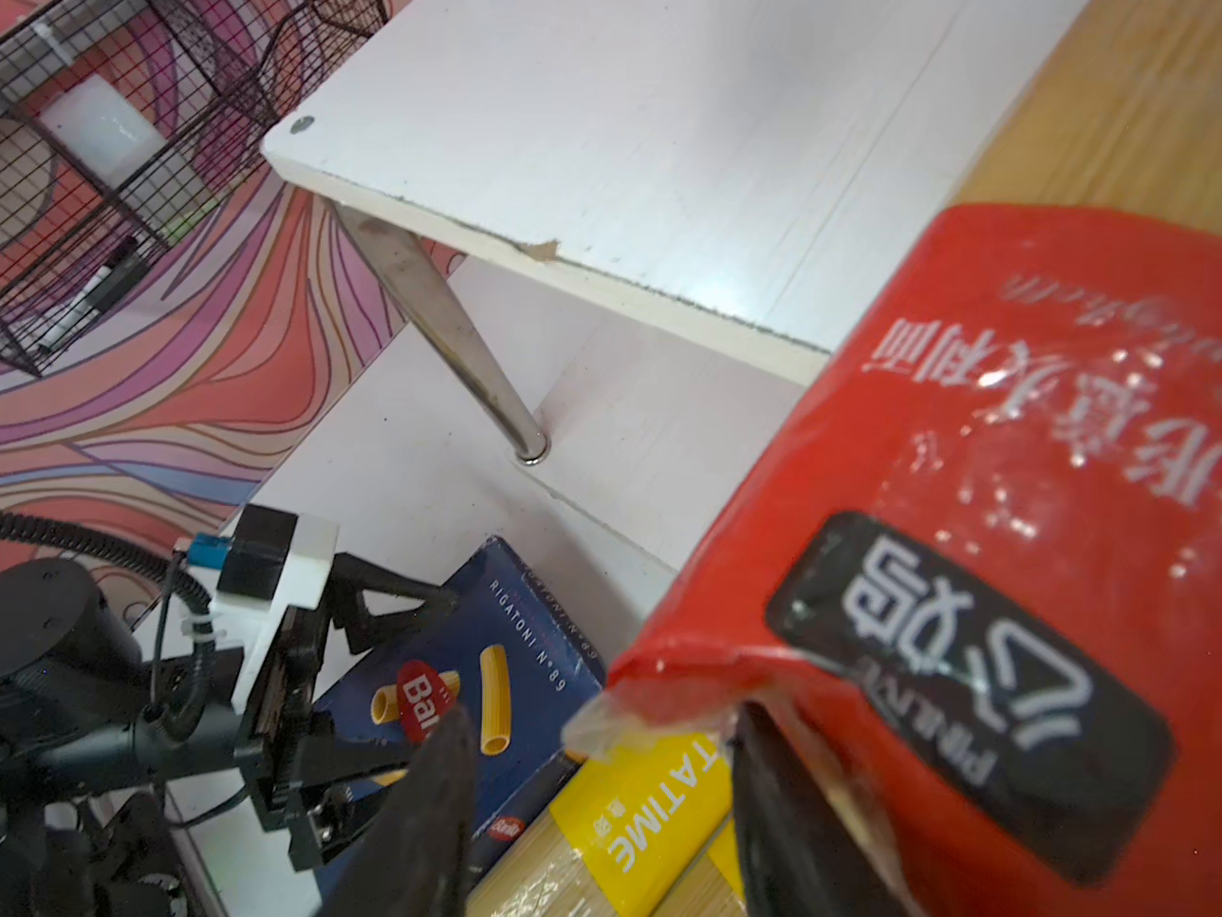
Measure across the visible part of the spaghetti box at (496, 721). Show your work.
True span ≈ 13.3 cm
Edge pixels: (415, 634), (558, 788)
Apparent span = √((558 - 415)² + (788 - 634)²) = 210 px
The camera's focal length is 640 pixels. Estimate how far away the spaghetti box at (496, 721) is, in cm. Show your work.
Distance = focal length × true span / apparent span = 640 × 13.3 / 210 = 40.5 cm
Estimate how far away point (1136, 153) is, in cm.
10.9
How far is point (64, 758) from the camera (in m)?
0.30
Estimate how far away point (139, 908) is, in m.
0.43
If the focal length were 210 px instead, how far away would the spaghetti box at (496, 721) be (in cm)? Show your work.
Distance = focal length × true span / apparent span = 210 × 13.3 / 210 = 13.3 cm
